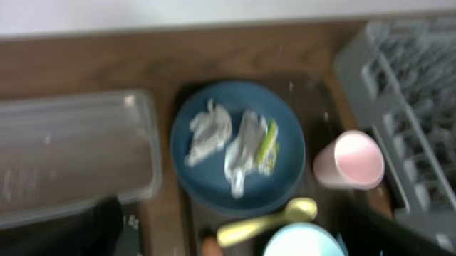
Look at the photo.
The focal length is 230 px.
Say the light blue bowl near (x=303, y=239) is blown rightward. Does it drift toward the middle or the edge of the image?
=> The edge.
With pixel x increasing to the right, is the light blue bowl near (x=303, y=239)'s x-coordinate minus the image centre's x negative or positive?
=> Positive.
